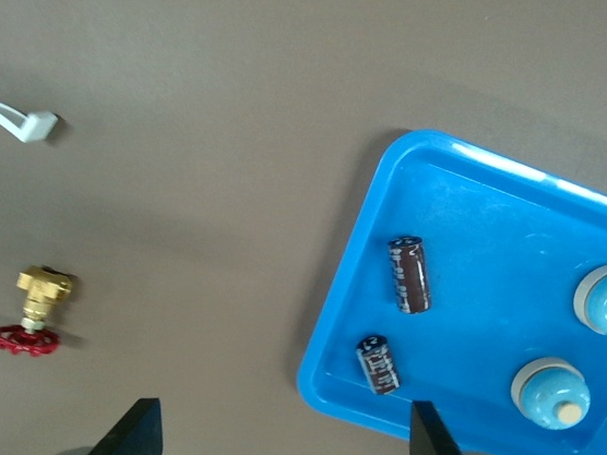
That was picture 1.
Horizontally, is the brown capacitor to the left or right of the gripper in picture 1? Right
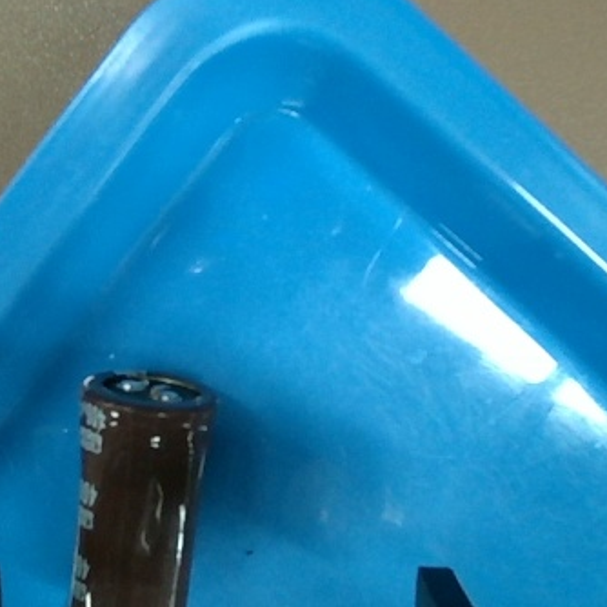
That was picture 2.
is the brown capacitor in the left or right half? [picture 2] Left
